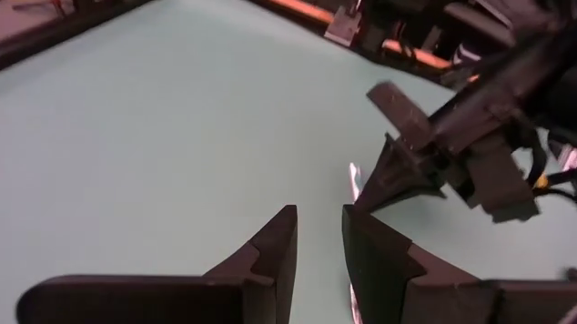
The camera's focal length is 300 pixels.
> Out of pixel 483,126 and pixel 371,79, which one is the farther away? Format: JSON
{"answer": "pixel 371,79"}
> Depth to pixel 324,42, please. I need it in m. Format: JSON
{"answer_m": 0.544}
> Distance from camera to pixel 333,47 minus distance to pixel 278,234: what is it, in m? Format: JSON
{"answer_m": 0.462}
